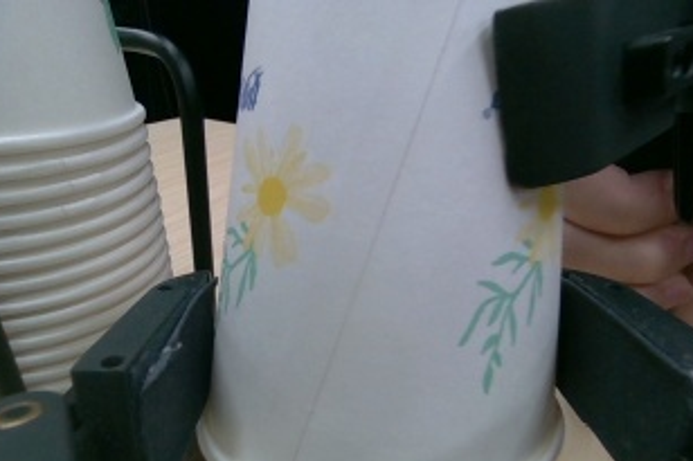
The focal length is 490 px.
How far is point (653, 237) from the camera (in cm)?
14.6
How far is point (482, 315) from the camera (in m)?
0.07
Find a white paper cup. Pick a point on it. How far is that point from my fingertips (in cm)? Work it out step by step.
Where the fingertips would meet: at (377, 302), depth ≈ 11.4 cm
White paper cup: at (383, 423), depth ≈ 6.7 cm
Ahead = object depth − fingertip depth = 6.7 − 11.4 = -4.7 cm
Right of the fingertips ≈ -0.3 cm
Down from the fingertips ≈ 1.4 cm
Total distance = √(ahead² + right² + down²) = √((-4.7)² + (-0.3)² + 1.4²) = 4.9 cm
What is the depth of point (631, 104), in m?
0.07
